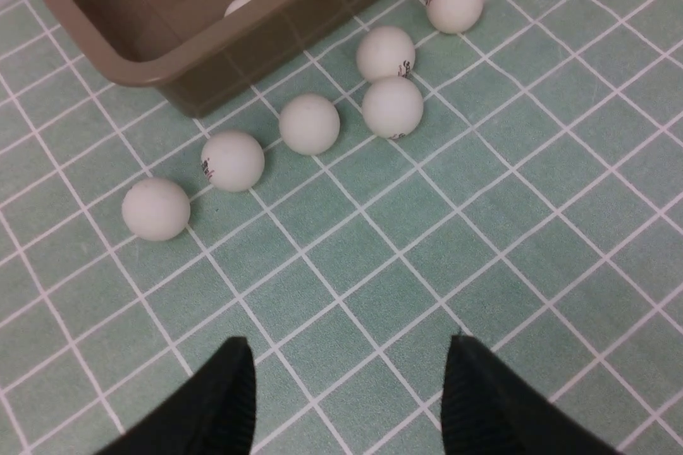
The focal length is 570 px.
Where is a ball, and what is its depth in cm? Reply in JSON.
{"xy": [385, 52], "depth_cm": 37.7}
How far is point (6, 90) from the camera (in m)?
0.428
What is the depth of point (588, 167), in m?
0.372
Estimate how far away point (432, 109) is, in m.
0.396
